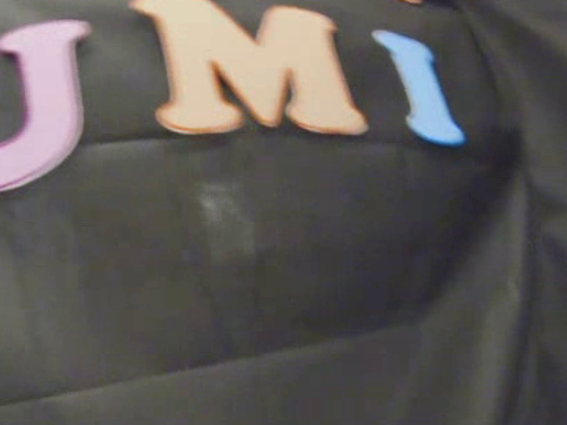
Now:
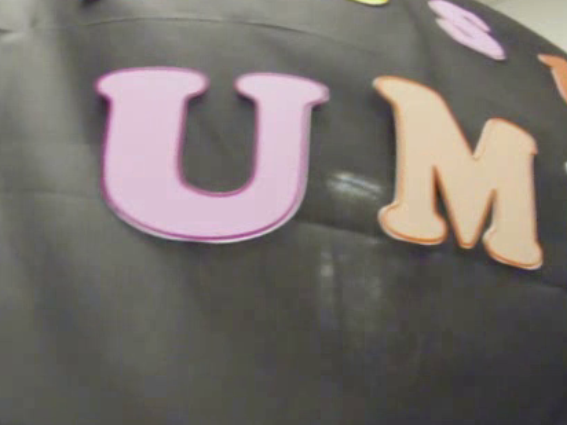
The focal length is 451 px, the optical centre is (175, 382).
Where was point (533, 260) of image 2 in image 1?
[354, 124]
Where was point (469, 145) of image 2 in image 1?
[249, 33]
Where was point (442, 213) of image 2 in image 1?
[231, 100]
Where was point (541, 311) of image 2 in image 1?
[382, 171]
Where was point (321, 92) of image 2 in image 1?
[81, 27]
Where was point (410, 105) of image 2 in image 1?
[173, 13]
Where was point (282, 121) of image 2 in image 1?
[46, 63]
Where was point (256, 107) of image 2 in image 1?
[19, 59]
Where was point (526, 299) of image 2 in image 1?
[359, 162]
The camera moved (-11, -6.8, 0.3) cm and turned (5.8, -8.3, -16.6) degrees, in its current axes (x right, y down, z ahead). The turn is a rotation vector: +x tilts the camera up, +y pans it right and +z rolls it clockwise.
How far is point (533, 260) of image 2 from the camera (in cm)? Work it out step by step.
Match in image 1: (354, 124)
Lens distortion: too large to triangulate
Depth ≈ 54.2 cm
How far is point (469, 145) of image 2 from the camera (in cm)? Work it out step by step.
Match in image 1: (249, 33)
Lens distortion: too large to triangulate
Depth ≈ 49.0 cm
